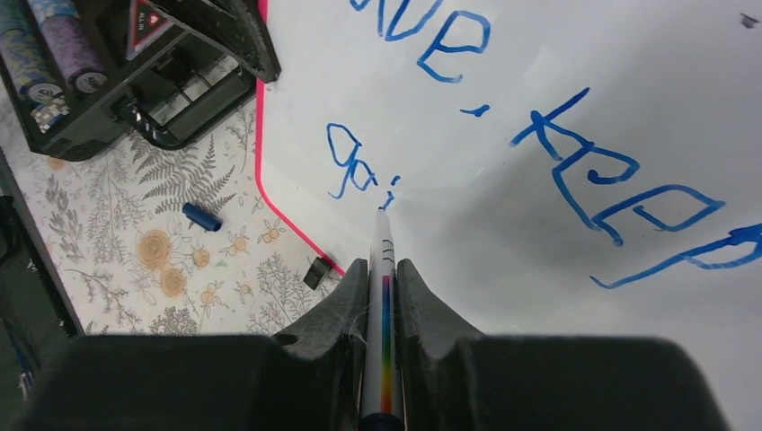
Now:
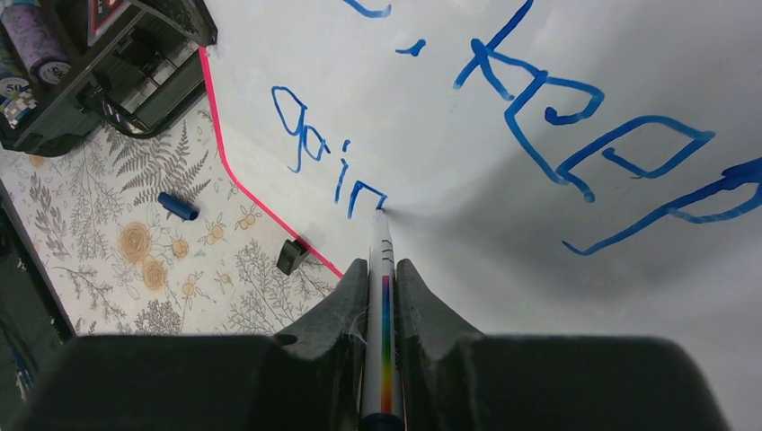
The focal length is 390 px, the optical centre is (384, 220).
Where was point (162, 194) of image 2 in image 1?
[186, 204]
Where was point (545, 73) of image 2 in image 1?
[592, 143]
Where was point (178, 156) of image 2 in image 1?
[204, 169]
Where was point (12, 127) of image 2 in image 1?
[42, 131]
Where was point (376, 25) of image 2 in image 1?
[445, 88]
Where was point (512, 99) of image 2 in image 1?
[561, 160]
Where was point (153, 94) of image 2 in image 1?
[185, 109]
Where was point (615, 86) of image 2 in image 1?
[648, 160]
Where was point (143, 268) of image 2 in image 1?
[161, 275]
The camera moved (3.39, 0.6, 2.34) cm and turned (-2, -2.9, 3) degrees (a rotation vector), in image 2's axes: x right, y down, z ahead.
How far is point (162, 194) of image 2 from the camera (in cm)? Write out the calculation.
In image 1: (186, 204)
Lens distortion: small
Without the rotation = (186, 204) rotated by (2, 2.9, -3) degrees = (209, 201)
Disparity in x = 209 - 162 = 47 px
Pixels from centre = 209 - 384 = -175 px
Depth = (focal length · move right - pixels from centre · move ahead) / disparity = (390 · 3.39 - (-175) · 2.34) / 47 = (1322.1 - (-409.5)) / 47 = 1731.6 / 47 = 36.8 cm
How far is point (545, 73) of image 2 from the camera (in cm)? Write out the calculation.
In image 1: (592, 143)
Lens distortion: small
Without the rotation = (592, 143) rotated by (2, 2.9, -3) degrees = (615, 115)
Disparity in x = 615 - 545 = 70 px
Pixels from centre = 615 - 384 = 231 px
Depth = (focal length · move right - pixels from centre · move ahead) / disparity = (390 · 3.39 - 231 · 2.34) / 70 = (1322.1 - 540.54) / 70 = 781.56 / 70 = 11.2 cm
